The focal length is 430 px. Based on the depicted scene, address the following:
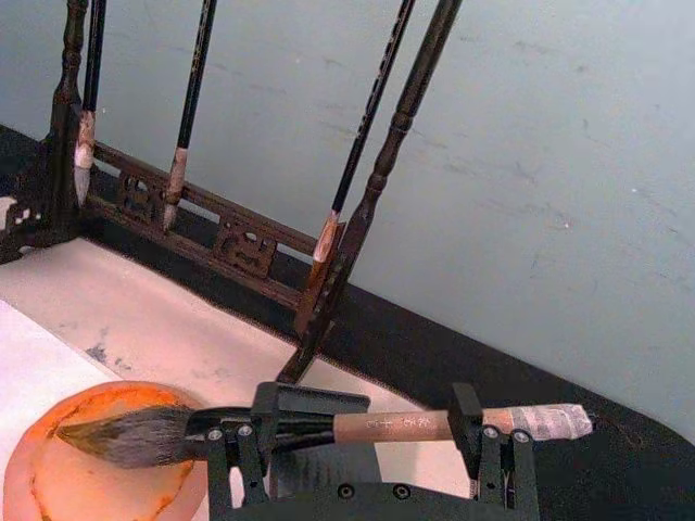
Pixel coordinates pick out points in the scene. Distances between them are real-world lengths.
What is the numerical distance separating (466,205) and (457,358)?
0.157 meters

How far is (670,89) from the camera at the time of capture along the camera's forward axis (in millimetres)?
359

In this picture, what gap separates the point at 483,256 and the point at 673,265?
173 millimetres

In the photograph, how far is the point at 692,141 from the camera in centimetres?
36.6

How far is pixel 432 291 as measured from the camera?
1.582ft

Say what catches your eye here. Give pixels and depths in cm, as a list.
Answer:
- inkstone (65,478): 20.0 cm
- brush (402,423): 17.9 cm

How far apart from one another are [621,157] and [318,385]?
33.7 cm

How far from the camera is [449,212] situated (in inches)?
17.62

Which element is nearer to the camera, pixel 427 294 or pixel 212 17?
pixel 212 17

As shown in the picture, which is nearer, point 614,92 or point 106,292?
point 106,292

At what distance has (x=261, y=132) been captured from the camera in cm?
48.0

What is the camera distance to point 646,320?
426 mm

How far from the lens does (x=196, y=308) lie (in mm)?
361

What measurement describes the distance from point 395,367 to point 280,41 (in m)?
0.346

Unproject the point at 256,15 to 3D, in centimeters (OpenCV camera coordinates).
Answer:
(-9.1, -25.3, 43.8)

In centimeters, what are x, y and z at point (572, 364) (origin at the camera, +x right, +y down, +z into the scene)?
(24.8, 11.2, 46.2)

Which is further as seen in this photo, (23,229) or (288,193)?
(288,193)

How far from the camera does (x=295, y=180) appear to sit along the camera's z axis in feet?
1.596
